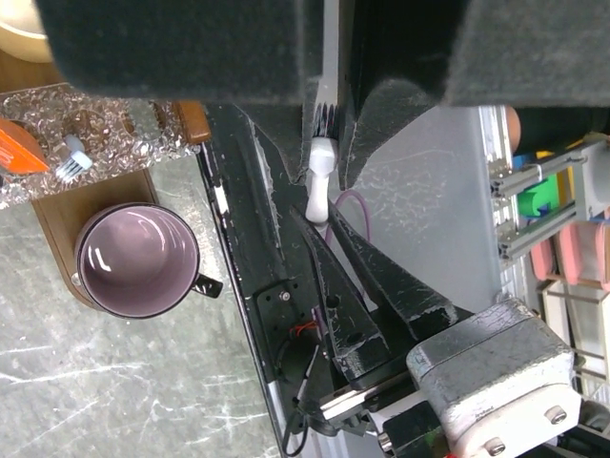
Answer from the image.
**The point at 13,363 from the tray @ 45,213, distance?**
about 140 millimeters

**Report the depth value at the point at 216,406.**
about 479 millimeters

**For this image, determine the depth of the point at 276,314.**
about 507 millimeters

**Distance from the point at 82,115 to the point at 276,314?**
about 304 millimeters

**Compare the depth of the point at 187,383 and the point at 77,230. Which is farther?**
the point at 187,383

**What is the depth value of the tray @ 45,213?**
about 352 millimeters

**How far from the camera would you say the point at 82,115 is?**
about 311 millimeters

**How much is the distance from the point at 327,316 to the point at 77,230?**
about 273 millimeters

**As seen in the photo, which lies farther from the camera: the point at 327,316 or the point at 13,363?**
the point at 13,363

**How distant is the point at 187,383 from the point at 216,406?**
about 51 millimeters

